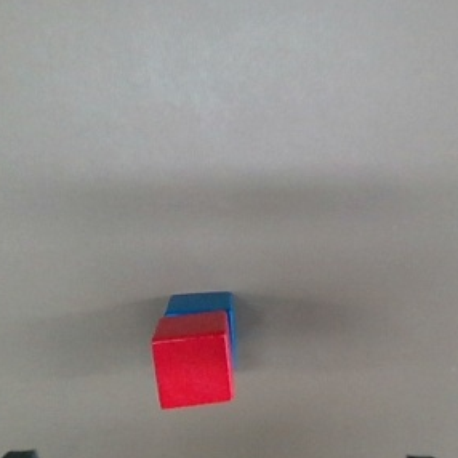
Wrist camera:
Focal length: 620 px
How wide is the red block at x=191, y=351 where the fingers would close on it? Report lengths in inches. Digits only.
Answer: 2.0
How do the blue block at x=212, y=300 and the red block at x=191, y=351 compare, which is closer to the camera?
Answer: red block
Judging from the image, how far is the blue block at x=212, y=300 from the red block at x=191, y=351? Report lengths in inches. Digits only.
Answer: 3.2
